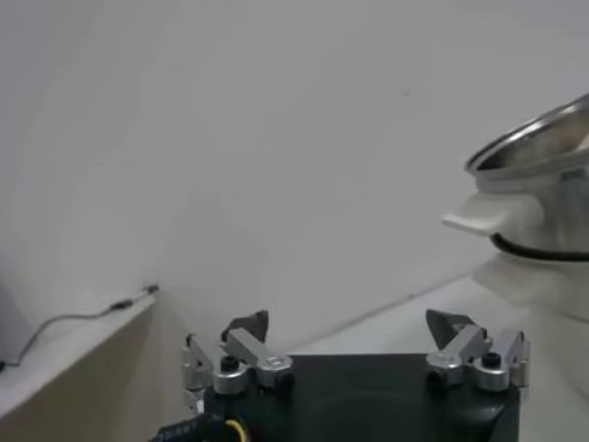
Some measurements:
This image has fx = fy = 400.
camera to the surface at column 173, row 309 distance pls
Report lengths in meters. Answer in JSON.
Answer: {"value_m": 0.74}
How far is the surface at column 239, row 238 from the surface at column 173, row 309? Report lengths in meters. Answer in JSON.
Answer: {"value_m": 0.19}
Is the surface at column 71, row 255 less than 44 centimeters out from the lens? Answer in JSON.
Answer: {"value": false}
